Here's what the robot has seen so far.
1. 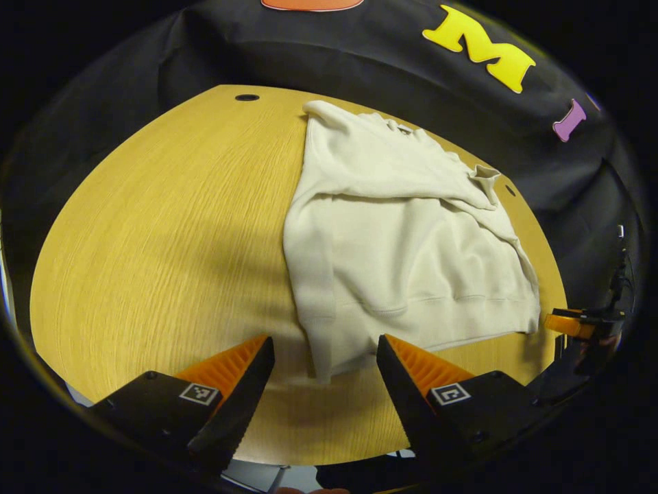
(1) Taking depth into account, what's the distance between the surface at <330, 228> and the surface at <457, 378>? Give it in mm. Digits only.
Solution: 166
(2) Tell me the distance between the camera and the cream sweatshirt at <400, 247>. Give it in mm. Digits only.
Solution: 200
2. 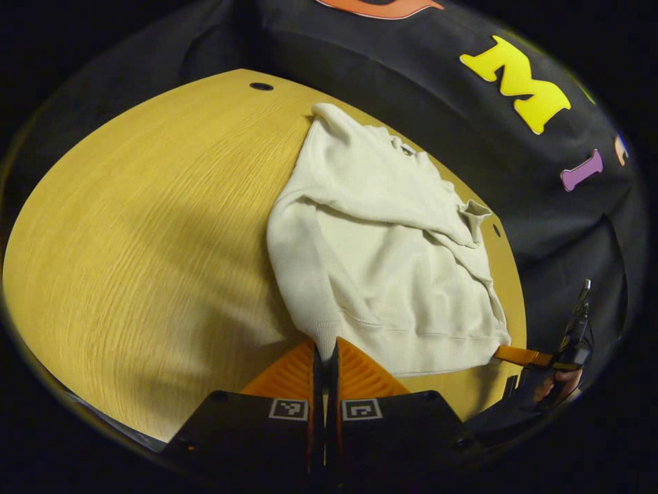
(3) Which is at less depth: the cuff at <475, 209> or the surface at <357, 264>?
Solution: surface at <357, 264>
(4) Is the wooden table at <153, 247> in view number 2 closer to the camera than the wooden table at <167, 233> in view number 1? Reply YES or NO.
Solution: YES
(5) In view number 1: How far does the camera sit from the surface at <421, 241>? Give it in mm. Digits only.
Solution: 209
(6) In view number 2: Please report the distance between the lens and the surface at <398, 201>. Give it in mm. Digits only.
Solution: 281
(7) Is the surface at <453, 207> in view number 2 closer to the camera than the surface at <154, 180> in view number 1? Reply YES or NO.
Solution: NO
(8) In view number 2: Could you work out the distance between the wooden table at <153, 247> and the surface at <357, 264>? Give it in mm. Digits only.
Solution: 187
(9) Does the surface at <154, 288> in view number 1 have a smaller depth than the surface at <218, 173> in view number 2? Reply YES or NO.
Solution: YES
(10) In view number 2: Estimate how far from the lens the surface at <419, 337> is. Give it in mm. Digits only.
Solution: 198
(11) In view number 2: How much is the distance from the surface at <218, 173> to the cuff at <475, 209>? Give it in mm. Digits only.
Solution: 463
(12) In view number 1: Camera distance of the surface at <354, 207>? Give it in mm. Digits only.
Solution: 225
